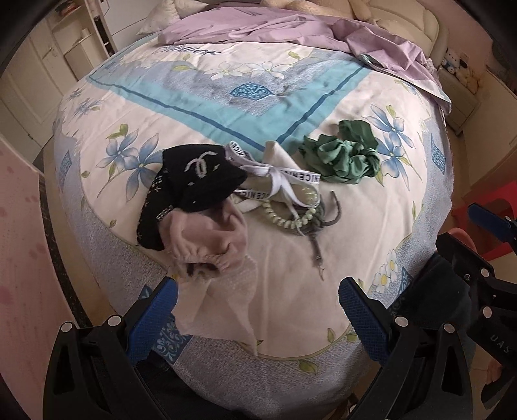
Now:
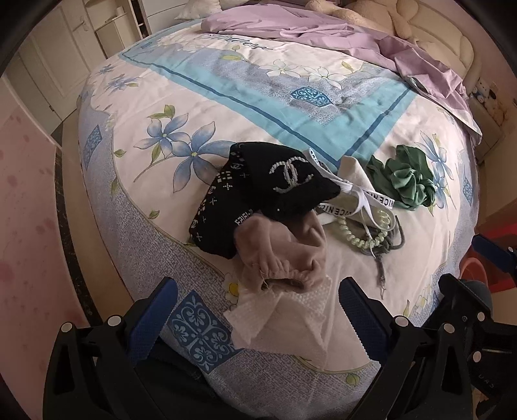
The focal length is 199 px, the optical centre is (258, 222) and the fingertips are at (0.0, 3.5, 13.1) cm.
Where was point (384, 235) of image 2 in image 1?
[311, 212]
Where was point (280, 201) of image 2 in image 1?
[188, 194]
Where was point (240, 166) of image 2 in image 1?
[168, 169]
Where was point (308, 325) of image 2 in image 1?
[232, 308]
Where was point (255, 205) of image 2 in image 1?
[175, 202]
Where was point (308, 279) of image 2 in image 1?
[219, 261]
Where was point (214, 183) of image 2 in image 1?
[150, 189]
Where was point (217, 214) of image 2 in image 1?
[150, 215]
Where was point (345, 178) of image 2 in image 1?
[266, 162]
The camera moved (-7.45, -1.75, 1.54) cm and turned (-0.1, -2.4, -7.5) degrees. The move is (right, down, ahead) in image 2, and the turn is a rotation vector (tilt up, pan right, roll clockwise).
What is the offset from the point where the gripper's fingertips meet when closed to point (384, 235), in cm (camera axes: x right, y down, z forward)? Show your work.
Same point in image 1: (311, 212)
Lens distortion: too large to triangulate
Estimated depth ≈ 19.3 cm
Right of the camera ≈ 14.2 cm
Down from the camera ≈ 1.5 cm
From the fingertips = (right, down, depth) − fingertips = (14.2, 1.5, 19.3) − (0.0, 3.5, 13.1) = (14.2, -2.0, 6.2) cm
Between the fingers? no
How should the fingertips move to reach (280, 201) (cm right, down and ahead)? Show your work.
Same point in image 1: (188, 194)
Lens distortion: small
Without the rotation = (188, 194) rotated by (0.1, 2.4, 7.5) degrees = (201, 186)
Parallax in x = 201 − 280 = -79 px
Pixels from centre = 201 − 258 = -57 px
Depth = (focal length × move right − pixels from centre × move ahead) / parallax = (199 × (-7.45) − (-57) × 1.54) / (-79) = (-1482.55 − (-87.78)) / (-79) = -1394.77 / (-79) = 17.7 cm
Right of the camera = (x − centre x) × depth / focal length = (280 − 258) × 17.7 / 199 = 2.0 cm
Down from the camera = (y − centre y) × depth / focal length = (201 − 222) × 17.7 / 199 = -1.9 cm
From the fingertips = (right, down, depth) − fingertips = (2.0, -1.9, 17.7) − (0.0, 3.5, 13.1) = (2.0, -5.4, 4.6) cm
Between the fingers? no
